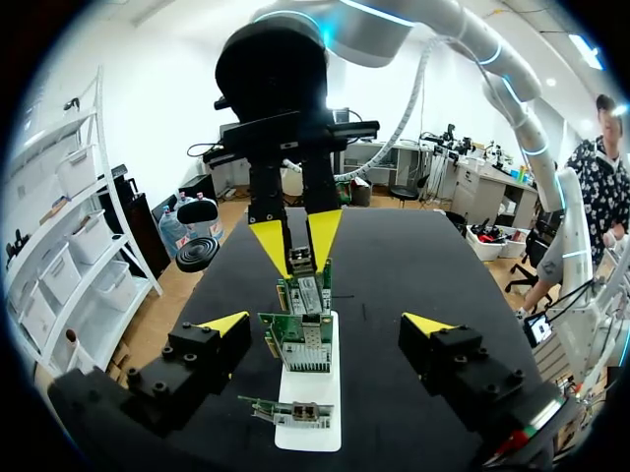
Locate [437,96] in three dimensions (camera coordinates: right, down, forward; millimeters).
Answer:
(1644, -2088, 2129)

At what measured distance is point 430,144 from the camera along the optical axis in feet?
7.109

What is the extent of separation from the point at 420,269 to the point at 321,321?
0.337 meters

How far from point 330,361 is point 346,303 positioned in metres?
0.147

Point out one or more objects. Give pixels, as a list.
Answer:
- rack [310, 440]

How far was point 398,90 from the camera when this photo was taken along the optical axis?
7.142ft

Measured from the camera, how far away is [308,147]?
5.56 inches

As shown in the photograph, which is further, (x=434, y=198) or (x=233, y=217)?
(x=434, y=198)

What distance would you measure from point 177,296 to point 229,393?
1.478 metres

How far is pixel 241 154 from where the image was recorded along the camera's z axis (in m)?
0.141

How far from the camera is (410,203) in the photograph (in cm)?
254.8

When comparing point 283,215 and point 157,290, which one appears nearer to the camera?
point 283,215

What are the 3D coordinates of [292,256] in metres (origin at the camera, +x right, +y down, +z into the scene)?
(-0.019, 0.010, 0.127)

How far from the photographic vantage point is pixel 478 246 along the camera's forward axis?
1.437 m

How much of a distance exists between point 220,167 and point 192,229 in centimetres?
156.7

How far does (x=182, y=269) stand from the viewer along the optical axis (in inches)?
40.24

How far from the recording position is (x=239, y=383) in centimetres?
22.4

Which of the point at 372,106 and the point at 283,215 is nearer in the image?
the point at 283,215
